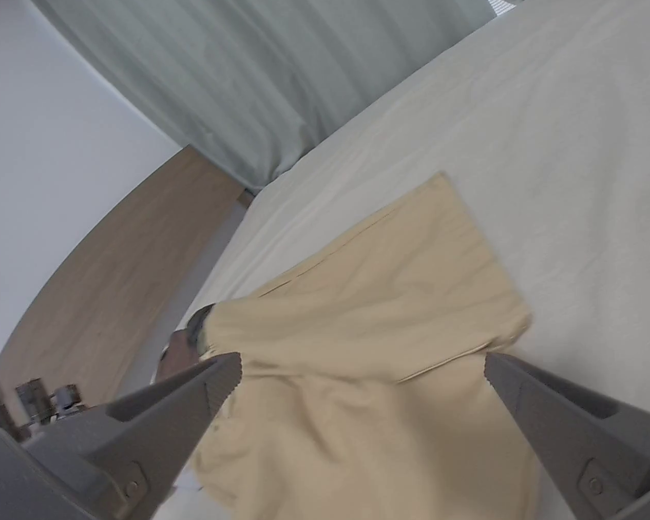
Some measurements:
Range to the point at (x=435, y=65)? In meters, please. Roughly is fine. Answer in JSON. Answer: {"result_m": 0.66}
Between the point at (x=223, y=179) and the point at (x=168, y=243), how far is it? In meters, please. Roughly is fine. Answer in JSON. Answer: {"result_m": 0.48}
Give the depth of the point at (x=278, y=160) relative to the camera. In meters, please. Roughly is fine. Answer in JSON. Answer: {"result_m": 1.29}
